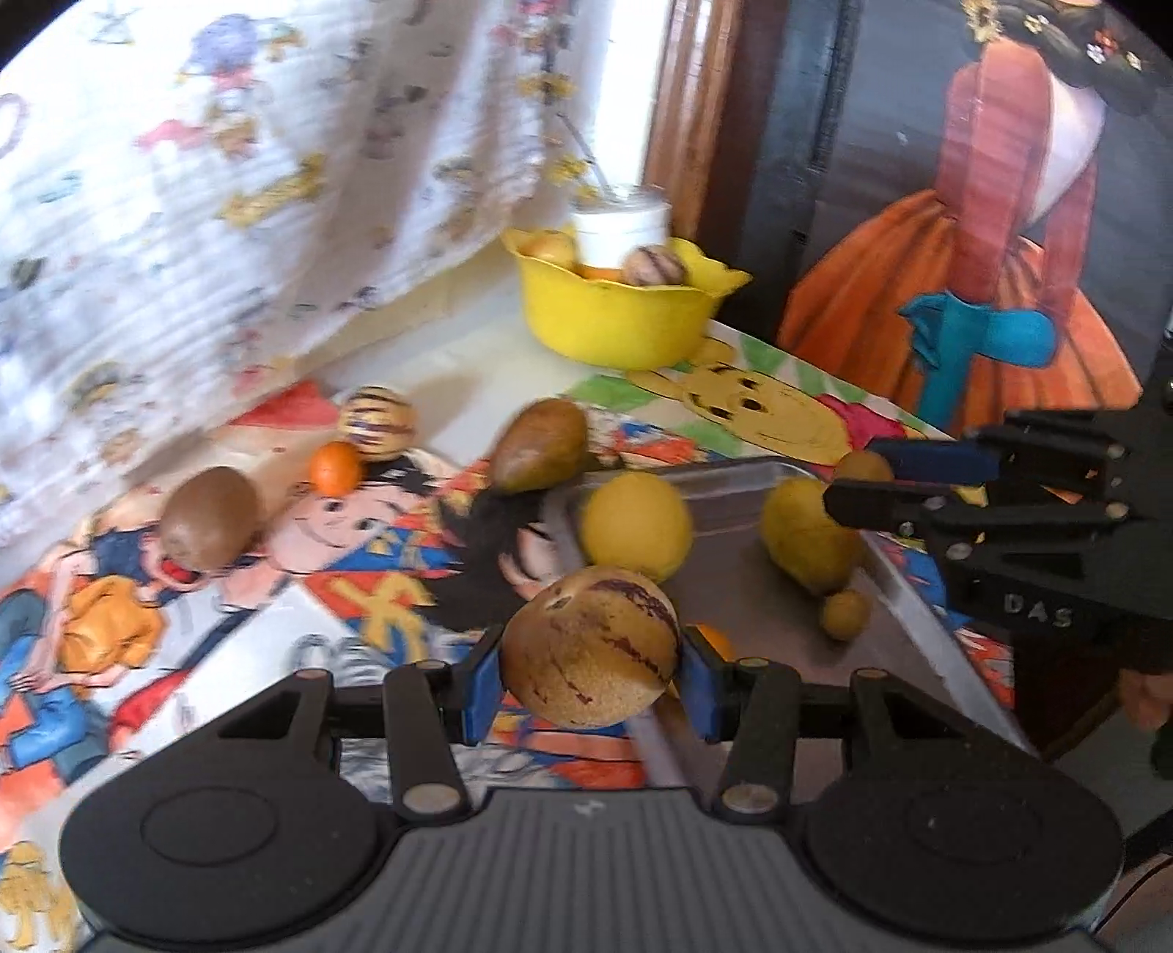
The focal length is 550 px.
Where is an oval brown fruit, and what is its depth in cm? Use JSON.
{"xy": [210, 520], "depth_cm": 22.5}
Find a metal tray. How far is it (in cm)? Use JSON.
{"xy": [731, 587], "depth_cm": 29.5}
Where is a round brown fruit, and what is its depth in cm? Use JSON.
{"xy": [592, 649], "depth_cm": 12.9}
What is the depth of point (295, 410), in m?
0.350
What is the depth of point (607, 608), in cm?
13.3
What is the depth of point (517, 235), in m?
0.454
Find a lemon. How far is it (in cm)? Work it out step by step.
Location: (637, 520)
Edges: (584, 507), (692, 539)
Apparent span = √((692 - 584)² + (539 - 507)²) = 113 px
True span ≈ 5.7 cm
Distance from the camera = focal length · true span / apparent span = 550 · 5.7 / 113 = 27.7 cm
